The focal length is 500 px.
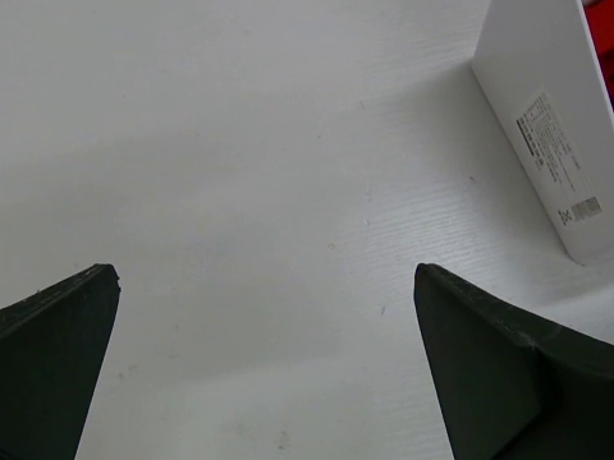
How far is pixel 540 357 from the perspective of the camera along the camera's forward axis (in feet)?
0.266

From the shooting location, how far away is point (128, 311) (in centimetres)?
28.4

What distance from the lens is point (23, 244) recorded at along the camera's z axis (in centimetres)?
29.9

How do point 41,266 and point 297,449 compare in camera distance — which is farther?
point 41,266

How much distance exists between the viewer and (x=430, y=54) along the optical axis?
1.040ft

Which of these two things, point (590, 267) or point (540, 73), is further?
point (590, 267)

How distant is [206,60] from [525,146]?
20.3 cm

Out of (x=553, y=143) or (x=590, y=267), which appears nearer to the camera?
(x=553, y=143)

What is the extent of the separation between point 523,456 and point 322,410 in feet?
0.614

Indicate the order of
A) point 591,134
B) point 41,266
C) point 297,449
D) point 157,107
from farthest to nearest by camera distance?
1. point 157,107
2. point 41,266
3. point 297,449
4. point 591,134

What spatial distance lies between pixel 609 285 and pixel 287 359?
6.90 inches

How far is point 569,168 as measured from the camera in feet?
0.795

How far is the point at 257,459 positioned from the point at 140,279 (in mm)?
119

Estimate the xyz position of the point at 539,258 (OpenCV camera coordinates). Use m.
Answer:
(0.126, 0.016, 0.278)

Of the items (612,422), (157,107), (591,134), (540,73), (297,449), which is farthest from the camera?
(157,107)

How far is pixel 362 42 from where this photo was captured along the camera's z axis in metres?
0.322

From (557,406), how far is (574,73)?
0.180 meters

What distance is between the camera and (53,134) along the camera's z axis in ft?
1.049

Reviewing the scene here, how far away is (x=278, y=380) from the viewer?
26.8 cm

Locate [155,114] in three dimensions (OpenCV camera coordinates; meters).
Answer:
(-0.098, -0.075, 0.318)

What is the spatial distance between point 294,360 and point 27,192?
0.657ft

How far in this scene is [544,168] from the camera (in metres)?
0.267

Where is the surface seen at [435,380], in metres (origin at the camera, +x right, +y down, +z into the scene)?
(0.034, 0.039, 0.134)
